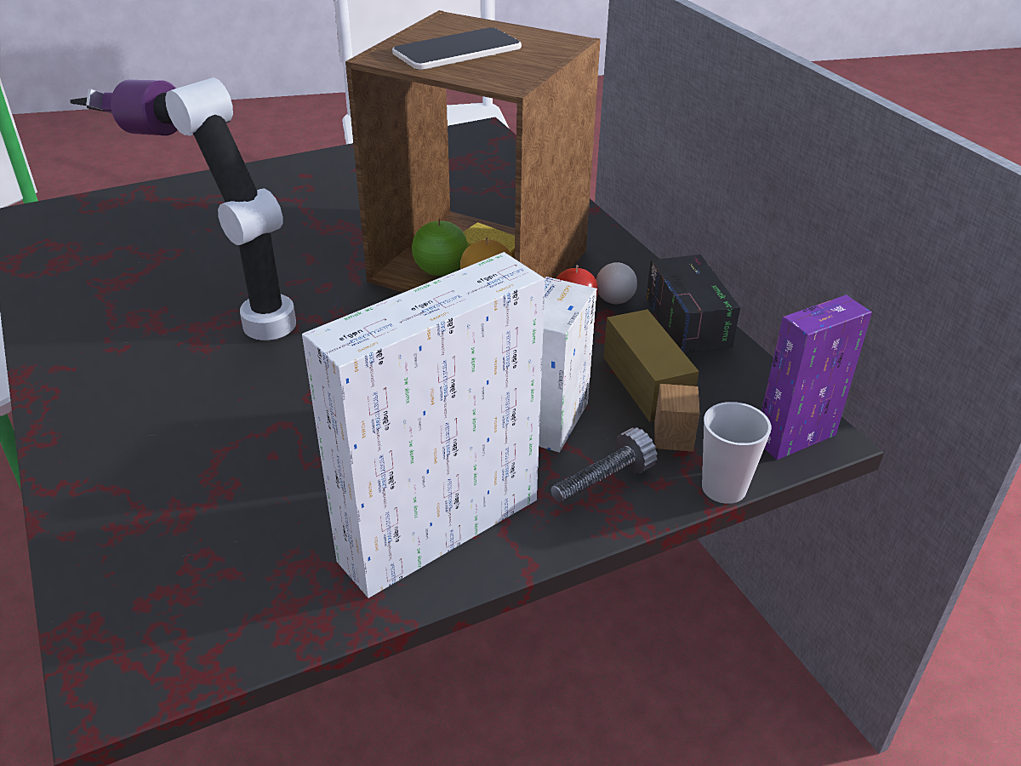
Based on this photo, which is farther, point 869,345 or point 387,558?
point 869,345

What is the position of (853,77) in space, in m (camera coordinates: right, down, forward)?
(1.488, -1.322, 4.156)

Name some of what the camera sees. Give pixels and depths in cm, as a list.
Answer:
- block (645, 358): 112.3 cm
- box (692, 303): 121.4 cm

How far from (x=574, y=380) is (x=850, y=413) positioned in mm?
628

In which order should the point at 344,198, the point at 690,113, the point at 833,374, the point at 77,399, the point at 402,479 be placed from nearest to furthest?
the point at 402,479
the point at 833,374
the point at 77,399
the point at 344,198
the point at 690,113

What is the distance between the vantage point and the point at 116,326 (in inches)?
50.03

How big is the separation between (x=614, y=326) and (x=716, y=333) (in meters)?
0.146

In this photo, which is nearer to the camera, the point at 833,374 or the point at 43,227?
the point at 833,374

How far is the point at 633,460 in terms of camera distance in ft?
3.430

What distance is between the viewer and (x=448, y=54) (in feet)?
3.835

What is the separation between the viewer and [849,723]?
1706 millimetres

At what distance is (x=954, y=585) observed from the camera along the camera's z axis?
138.6 centimetres

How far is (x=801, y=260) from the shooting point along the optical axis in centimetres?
150.2

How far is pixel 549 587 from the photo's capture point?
3.126 feet

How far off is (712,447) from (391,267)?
595 millimetres

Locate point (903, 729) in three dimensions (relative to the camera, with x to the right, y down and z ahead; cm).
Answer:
(69.5, 61.3, 169.7)

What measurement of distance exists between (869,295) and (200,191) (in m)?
1.063

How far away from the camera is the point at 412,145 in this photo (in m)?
1.351
